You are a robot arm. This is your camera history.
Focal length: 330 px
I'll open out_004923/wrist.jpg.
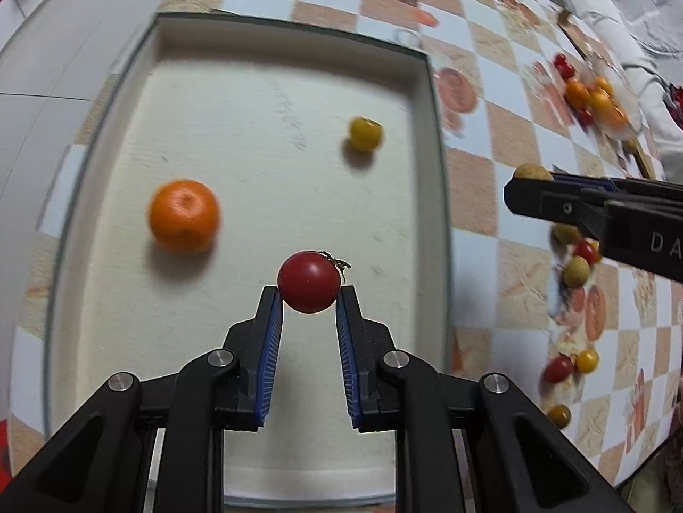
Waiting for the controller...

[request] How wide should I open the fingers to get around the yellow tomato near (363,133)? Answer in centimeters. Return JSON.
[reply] {"answer_cm": 2.3}
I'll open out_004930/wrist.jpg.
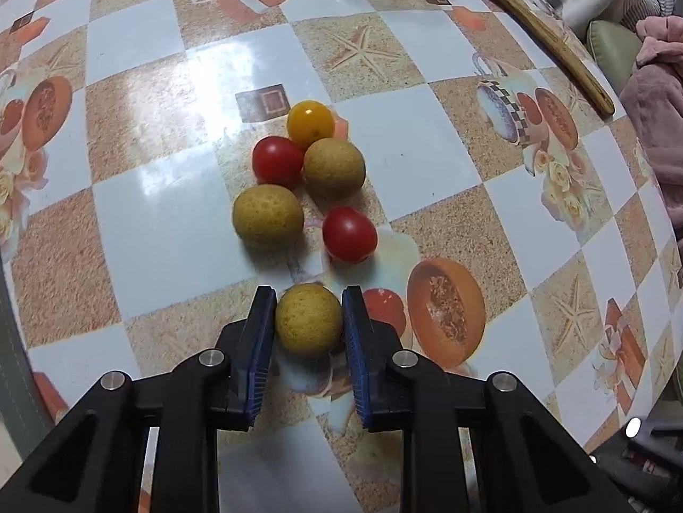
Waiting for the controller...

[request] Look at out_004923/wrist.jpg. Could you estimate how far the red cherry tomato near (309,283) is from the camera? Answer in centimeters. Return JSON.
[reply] {"answer_cm": 11.1}
